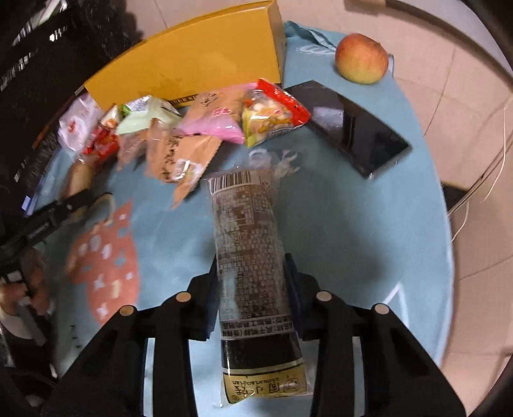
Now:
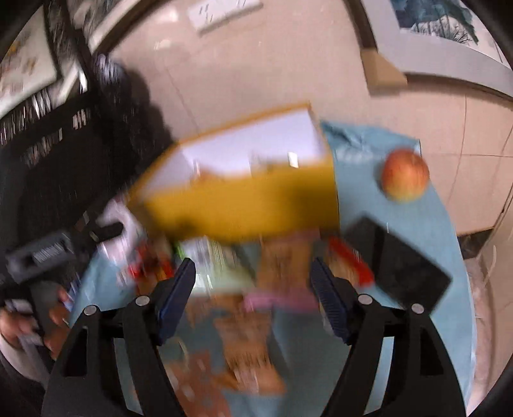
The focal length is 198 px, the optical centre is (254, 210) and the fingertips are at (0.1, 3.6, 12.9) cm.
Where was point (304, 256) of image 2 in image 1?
[235, 98]
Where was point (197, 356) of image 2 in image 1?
[121, 207]
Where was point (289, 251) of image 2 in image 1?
[221, 93]
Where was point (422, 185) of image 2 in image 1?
[378, 65]
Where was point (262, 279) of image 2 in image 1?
[191, 114]
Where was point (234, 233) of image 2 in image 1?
[177, 90]
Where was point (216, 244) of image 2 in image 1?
[158, 98]
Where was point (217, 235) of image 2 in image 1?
[161, 94]
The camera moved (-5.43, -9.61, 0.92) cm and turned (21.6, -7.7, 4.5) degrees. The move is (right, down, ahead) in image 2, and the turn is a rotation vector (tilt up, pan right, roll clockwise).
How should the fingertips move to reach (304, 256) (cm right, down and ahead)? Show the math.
Same point in image 1: (235, 98)
Lens distortion: too large to triangulate
Estimated depth ≈ 20.8 cm
Right of the camera ≈ 5.5 cm
Down from the camera ≈ 5.1 cm
Offset = (right, down, depth) - fingertips = (5.5, 5.1, 20.8) - (0.1, 3.6, 12.9) = (5.4, 1.5, 7.9) cm
Between the fingers? no
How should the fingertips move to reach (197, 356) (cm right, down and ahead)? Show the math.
Same point in image 1: (121, 207)
Lens distortion: too large to triangulate
Estimated depth ≈ 18.3 cm
Right of the camera ≈ -6.9 cm
Down from the camera ≈ 17.8 cm
Offset = (right, down, depth) - fingertips = (-6.9, 17.8, 18.3) - (0.1, 3.6, 12.9) = (-7.0, 14.2, 5.4) cm
Between the fingers? no
